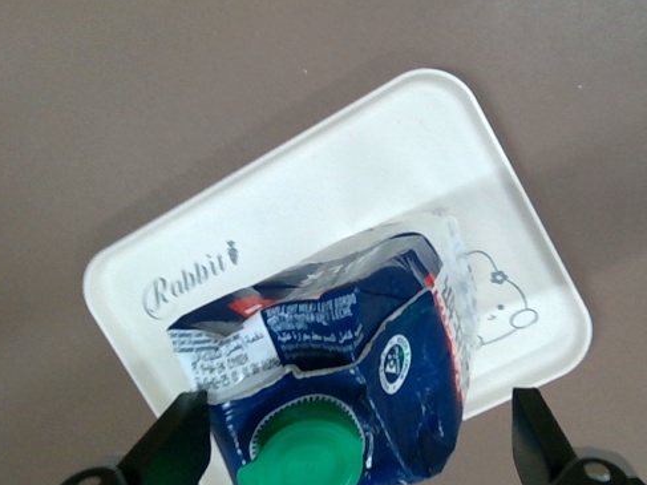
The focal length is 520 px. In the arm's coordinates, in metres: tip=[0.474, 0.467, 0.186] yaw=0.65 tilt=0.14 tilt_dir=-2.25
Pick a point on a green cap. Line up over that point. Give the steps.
Green cap: pixel (300, 457)
Spot straight below the gripper: (361, 397)
Offset right in the picture ≈ -0.008 m
Offset up in the picture ≈ 0.002 m
Picture right, in the arm's axes = (cos(yaw), sin(yaw)) = (cos(0.65), sin(0.65)) = (0.796, 0.605)
Picture up, in the arm's axes = (-sin(yaw), cos(yaw)) = (-0.605, 0.796)
Move = offset right * picture right + offset up * picture up = -0.008 * (0.796, 0.605) + 0.002 * (-0.605, 0.796) = (-0.008, -0.003) m
Goal = tip + move = (0.474, 0.467) + (-0.008, -0.003) = (0.466, 0.464) m
Distance to move = sqrt((-0.008)^2 + (-0.003)^2) = 0.009 m
Already lined up (within 0.02 m)? 0.009 < 0.02, so yes
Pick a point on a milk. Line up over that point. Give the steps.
Milk: pixel (352, 342)
Spot straight below the gripper: (361, 397)
Offset right in the picture ≈ 0.002 m
Offset up in the picture ≈ 0.025 m
Picture right, in the arm's axes = (cos(yaw), sin(yaw)) = (cos(0.65), sin(0.65)) = (0.796, 0.605)
Picture up, in the arm's axes = (-sin(yaw), cos(yaw)) = (-0.605, 0.796)
Move = offset right * picture right + offset up * picture up = 0.002 * (0.796, 0.605) + 0.025 * (-0.605, 0.796) = (-0.014, 0.021) m
Goal = tip + move = (0.474, 0.467) + (-0.014, 0.021) = (0.460, 0.488) m
Distance to move = sqrt((-0.014)^2 + 0.021^2) = 0.025 m
Already lined up (within 0.02 m)? 0.025 >= 0.02, so no
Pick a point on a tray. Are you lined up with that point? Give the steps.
Tray: pixel (366, 181)
Spot straight below the gripper: (361, 397)
Offset right in the picture ≈ -0.030 m
Offset up in the picture ≈ 0.053 m
Picture right, in the arm's axes = (cos(yaw), sin(yaw)) = (cos(0.65), sin(0.65)) = (0.796, 0.605)
Picture up, in the arm's axes = (-sin(yaw), cos(yaw)) = (-0.605, 0.796)
Move = offset right * picture right + offset up * picture up = -0.030 * (0.796, 0.605) + 0.053 * (-0.605, 0.796) = (-0.056, 0.024) m
Goal = tip + move = (0.474, 0.467) + (-0.056, 0.024) = (0.418, 0.491) m
Distance to move = sqrt((-0.056)^2 + 0.024^2) = 0.061 m
Lined up (within 0.02 m)? 0.061 >= 0.02, so no
